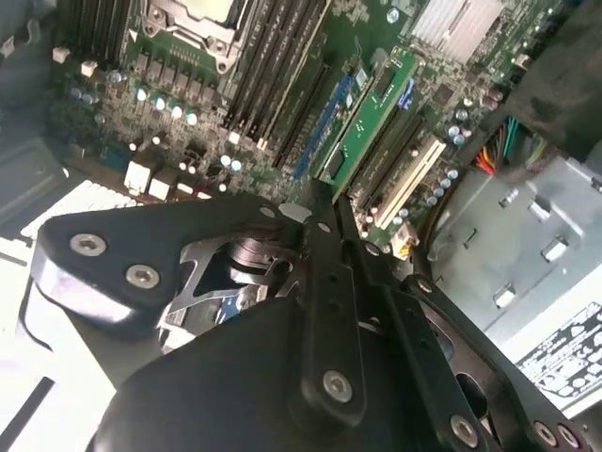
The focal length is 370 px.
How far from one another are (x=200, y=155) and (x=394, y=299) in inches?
9.83

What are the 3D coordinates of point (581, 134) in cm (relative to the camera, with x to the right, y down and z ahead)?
(13.9, -4.4, 18.1)

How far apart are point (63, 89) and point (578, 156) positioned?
34.7 cm

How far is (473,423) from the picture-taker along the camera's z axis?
70mm

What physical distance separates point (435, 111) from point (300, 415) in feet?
0.88

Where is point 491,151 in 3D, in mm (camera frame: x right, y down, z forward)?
(138, -52, 266)

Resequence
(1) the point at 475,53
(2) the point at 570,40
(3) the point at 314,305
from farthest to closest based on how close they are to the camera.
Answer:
1. (1) the point at 475,53
2. (2) the point at 570,40
3. (3) the point at 314,305

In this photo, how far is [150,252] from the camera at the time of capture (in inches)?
3.16

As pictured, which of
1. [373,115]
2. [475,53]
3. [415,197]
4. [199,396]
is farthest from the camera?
[415,197]

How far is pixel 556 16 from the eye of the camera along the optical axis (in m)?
0.24

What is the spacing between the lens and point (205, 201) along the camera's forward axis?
4.22 inches

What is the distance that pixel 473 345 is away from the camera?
104 millimetres

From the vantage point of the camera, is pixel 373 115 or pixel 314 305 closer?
pixel 314 305

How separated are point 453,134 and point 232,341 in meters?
0.26

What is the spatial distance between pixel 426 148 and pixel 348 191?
2.75 inches

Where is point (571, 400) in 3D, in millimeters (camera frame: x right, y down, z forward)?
(162, 106, 219)

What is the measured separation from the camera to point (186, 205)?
0.329 ft

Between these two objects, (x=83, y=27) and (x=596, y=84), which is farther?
(x=83, y=27)

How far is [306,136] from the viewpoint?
0.30 metres

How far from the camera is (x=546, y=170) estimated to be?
0.23 metres

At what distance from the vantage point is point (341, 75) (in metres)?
0.27

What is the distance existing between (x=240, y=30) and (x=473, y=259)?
0.743 feet

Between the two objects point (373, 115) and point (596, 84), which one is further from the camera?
point (596, 84)
